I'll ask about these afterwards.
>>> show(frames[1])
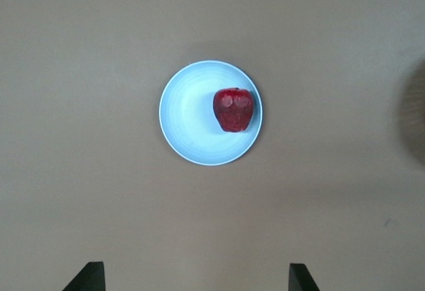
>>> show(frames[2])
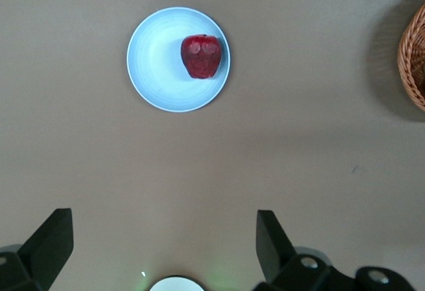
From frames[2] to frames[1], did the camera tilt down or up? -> up
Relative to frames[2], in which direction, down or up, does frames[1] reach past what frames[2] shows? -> up
